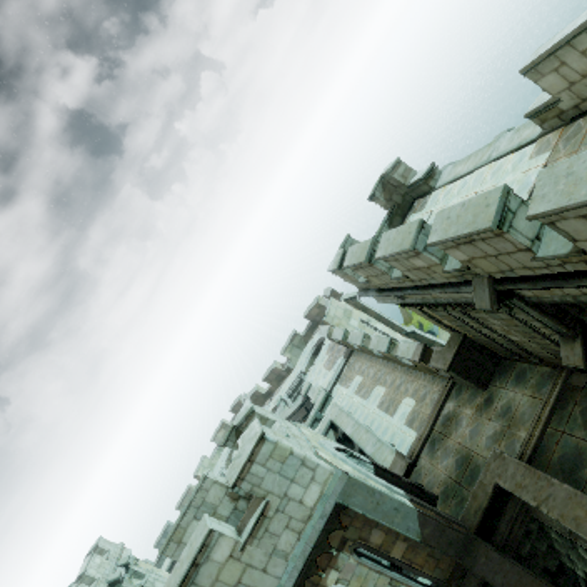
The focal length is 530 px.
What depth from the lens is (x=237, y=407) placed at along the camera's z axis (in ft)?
175

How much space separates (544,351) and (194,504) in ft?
32.3

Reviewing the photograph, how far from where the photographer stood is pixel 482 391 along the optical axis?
16.1m

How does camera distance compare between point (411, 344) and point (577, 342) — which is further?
point (411, 344)

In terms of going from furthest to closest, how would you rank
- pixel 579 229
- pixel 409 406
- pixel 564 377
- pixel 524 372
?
pixel 409 406, pixel 524 372, pixel 564 377, pixel 579 229

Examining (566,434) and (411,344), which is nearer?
(566,434)

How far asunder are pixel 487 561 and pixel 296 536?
4.41 metres

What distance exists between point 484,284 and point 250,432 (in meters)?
6.23

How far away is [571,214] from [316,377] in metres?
31.0

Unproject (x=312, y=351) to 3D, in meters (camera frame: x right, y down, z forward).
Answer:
(1.71, 4.37, 41.42)

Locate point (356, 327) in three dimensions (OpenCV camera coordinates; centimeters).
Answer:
(445, 230, 3630)

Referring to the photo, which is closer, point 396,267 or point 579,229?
point 579,229

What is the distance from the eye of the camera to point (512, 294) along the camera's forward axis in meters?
8.77

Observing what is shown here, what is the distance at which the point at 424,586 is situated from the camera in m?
12.3

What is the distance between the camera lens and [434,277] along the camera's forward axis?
10784mm

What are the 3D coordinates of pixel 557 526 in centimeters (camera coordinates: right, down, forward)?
(578, 505, 1115)

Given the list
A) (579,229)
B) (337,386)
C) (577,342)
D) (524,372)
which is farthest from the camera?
(337,386)

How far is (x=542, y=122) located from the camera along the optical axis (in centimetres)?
965

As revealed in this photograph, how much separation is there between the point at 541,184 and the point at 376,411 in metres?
19.4

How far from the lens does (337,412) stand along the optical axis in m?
27.0

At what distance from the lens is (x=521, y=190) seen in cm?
956

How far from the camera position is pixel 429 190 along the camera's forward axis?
50.9 ft

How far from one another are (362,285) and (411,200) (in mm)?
3257
